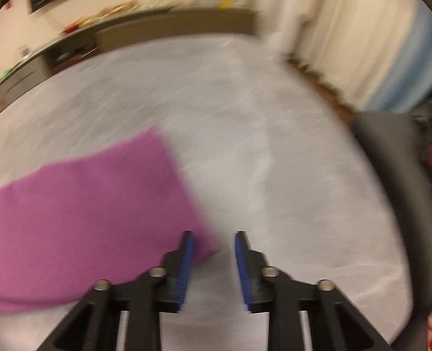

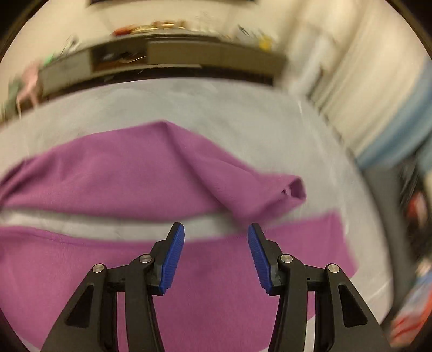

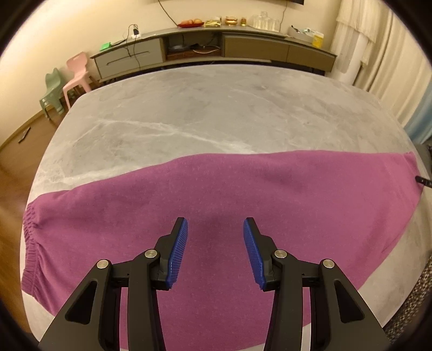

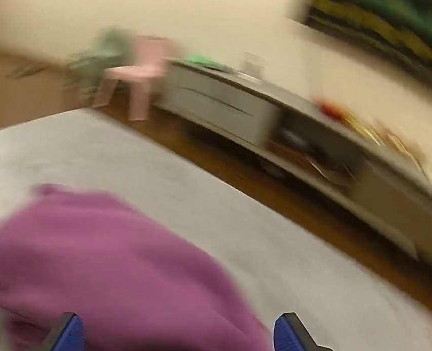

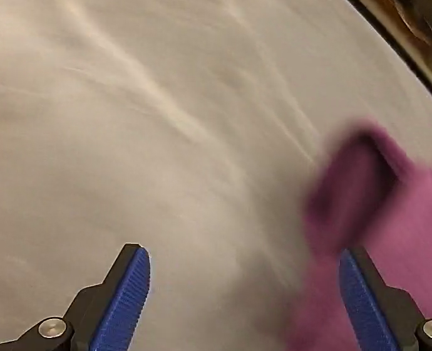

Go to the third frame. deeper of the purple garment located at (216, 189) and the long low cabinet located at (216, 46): the long low cabinet
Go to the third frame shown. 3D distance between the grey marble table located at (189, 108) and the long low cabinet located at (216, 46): 1311 mm
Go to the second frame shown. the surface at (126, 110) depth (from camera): 406 mm
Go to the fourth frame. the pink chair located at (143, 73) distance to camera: 1916 mm
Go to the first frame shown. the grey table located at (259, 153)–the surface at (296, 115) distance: 128 mm
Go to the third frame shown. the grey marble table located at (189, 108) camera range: 274 mm
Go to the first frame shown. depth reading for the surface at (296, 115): 301 mm
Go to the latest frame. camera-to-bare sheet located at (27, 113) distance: 175 mm
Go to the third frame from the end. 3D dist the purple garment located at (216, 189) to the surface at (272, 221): 65 mm
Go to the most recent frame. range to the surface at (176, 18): 252 mm
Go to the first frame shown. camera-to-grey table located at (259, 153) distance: 247 mm
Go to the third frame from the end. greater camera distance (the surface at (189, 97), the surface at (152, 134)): the surface at (189, 97)
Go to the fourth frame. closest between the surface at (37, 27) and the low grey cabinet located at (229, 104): the low grey cabinet located at (229, 104)
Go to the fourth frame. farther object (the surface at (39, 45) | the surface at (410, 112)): the surface at (39, 45)
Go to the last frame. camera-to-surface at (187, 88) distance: 234 mm
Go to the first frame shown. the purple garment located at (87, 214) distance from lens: 174 mm
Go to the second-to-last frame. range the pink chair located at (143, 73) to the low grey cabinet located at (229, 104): 696 mm
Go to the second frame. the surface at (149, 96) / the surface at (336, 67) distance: 1273 mm
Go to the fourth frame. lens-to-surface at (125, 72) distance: 1893 mm
